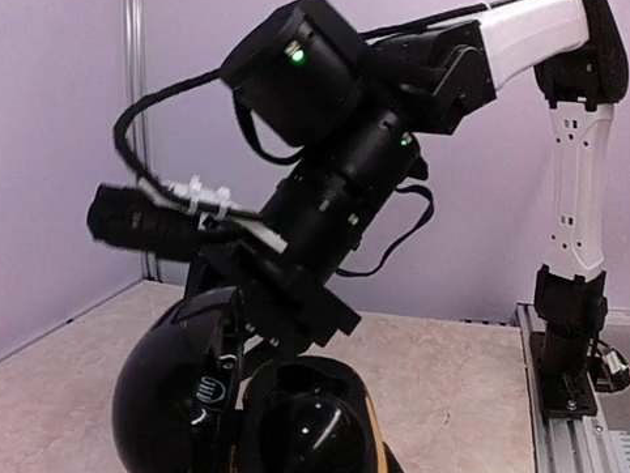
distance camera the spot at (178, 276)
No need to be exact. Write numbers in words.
ninety-six centimetres
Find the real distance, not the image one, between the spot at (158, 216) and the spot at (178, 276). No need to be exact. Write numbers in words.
seventy-nine centimetres
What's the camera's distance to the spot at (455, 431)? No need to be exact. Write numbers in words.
forty-five centimetres
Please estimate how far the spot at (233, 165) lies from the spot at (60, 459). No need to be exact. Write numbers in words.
sixty centimetres
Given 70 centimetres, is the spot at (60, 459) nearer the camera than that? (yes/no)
yes
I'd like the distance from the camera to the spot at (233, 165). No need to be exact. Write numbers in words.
eighty-five centimetres
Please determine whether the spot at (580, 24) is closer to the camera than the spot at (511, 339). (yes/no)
yes
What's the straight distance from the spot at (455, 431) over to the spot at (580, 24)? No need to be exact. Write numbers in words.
forty-two centimetres
